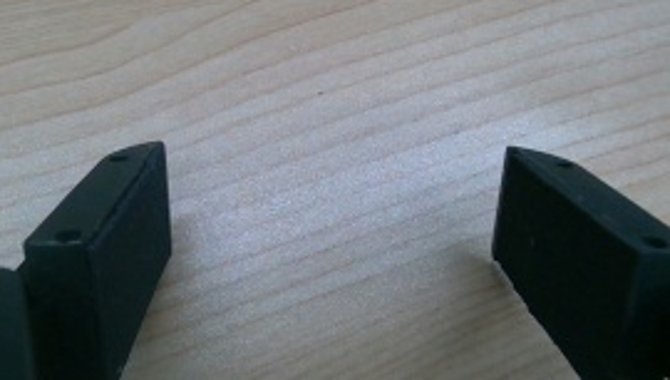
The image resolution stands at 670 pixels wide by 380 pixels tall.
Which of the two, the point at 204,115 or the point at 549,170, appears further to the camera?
the point at 204,115

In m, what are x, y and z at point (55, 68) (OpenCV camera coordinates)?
(-0.068, -0.029, 0.123)

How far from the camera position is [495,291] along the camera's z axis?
11.3cm

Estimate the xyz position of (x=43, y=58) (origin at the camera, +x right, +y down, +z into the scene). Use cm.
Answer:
(-7.1, -3.2, 12.3)

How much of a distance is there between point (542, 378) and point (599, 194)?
1.82 inches

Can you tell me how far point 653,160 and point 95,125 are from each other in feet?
0.422

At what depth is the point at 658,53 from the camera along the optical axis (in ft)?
0.479

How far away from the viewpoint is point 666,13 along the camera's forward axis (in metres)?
0.153

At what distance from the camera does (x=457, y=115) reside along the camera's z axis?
0.427 ft

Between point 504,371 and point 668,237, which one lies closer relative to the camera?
point 668,237

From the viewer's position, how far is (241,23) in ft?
0.442

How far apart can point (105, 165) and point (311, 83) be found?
2.42 inches

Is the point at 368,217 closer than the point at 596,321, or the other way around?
the point at 596,321

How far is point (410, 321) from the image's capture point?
10.9cm

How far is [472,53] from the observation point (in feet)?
0.456

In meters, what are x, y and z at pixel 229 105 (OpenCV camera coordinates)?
(-0.025, -0.020, 0.124)

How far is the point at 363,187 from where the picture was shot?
119 millimetres

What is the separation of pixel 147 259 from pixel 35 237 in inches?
0.86

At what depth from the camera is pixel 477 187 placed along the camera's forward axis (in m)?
0.123

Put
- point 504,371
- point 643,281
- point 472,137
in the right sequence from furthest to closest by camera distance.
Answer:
point 472,137 > point 504,371 > point 643,281

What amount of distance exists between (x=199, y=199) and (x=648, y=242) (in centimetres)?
8.0

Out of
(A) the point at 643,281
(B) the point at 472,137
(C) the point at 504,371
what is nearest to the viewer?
(A) the point at 643,281
